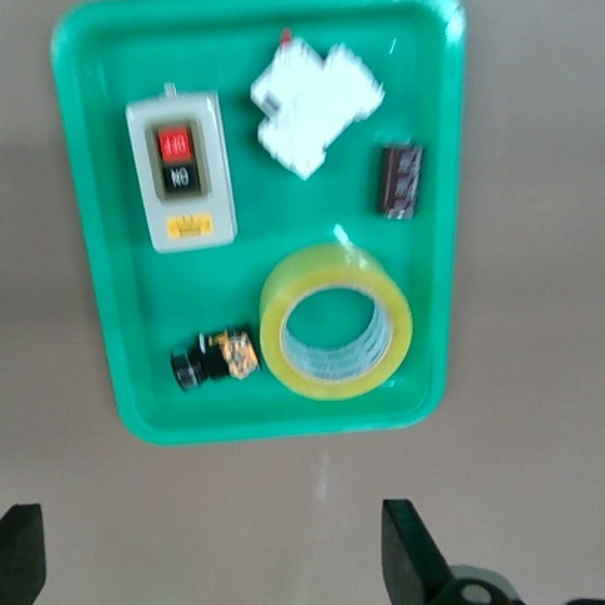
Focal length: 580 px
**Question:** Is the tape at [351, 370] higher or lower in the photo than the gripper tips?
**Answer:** Higher.

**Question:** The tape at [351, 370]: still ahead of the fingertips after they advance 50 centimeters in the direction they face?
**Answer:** No.

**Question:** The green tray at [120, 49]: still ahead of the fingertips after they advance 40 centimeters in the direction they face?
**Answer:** No.

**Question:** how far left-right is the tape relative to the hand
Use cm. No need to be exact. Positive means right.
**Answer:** 9

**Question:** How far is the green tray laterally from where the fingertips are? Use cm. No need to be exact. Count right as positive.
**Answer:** -8

